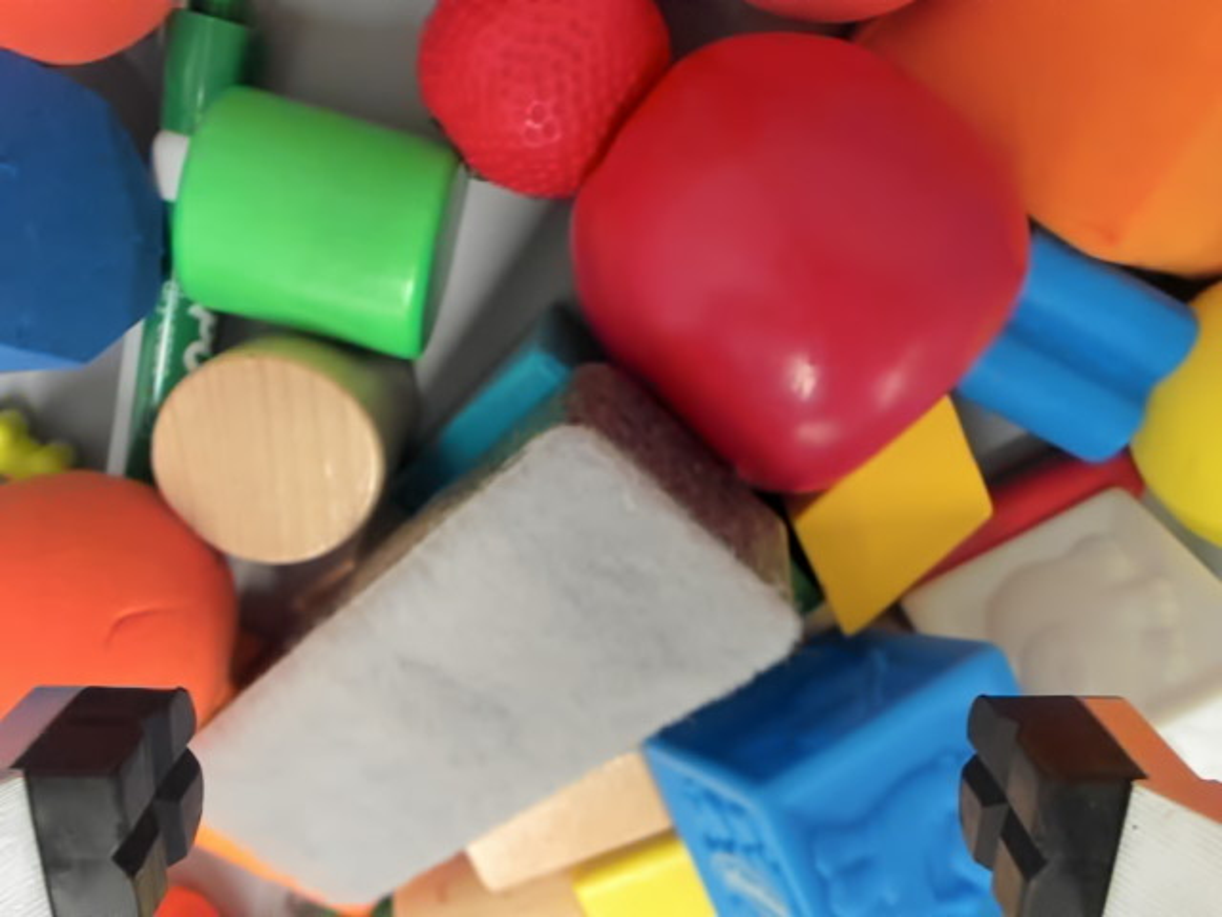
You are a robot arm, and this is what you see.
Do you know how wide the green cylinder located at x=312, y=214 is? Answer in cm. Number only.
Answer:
4.5
